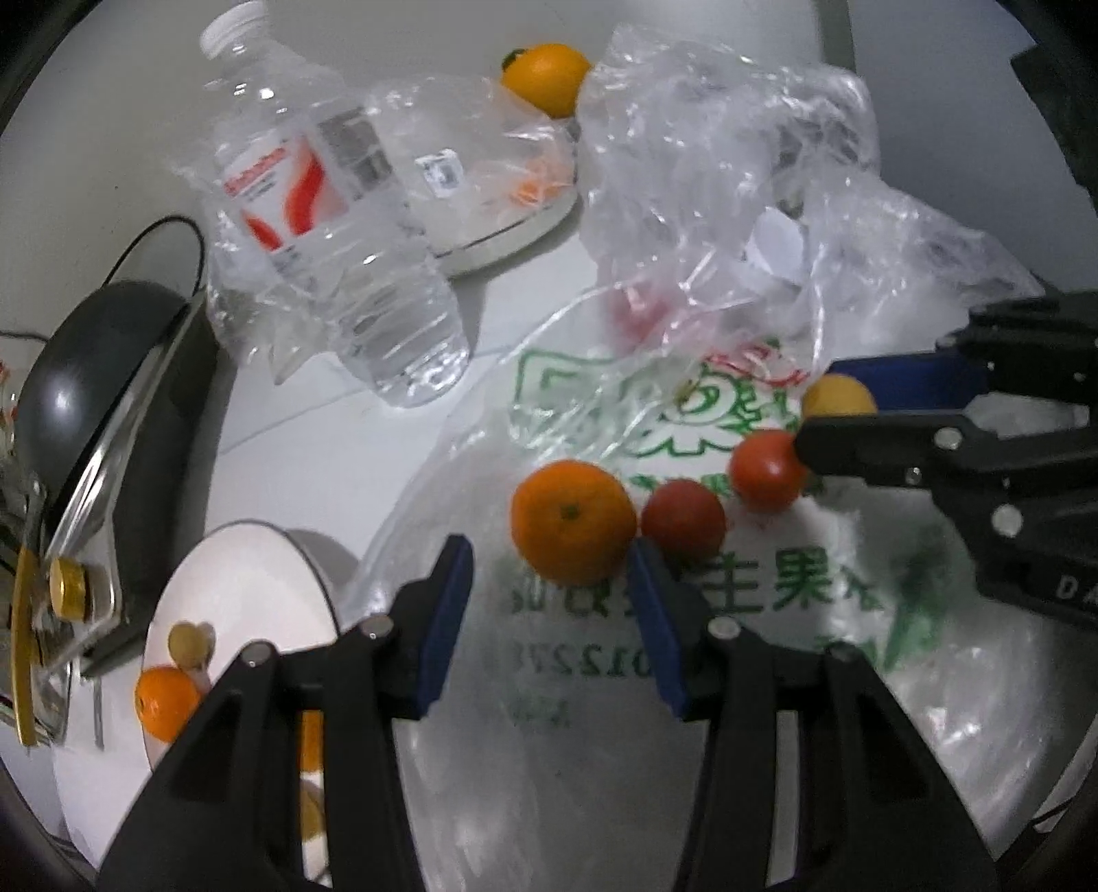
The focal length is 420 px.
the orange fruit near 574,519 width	3.7 centimetres
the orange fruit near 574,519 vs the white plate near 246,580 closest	the orange fruit
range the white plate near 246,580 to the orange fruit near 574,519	16.8 centimetres
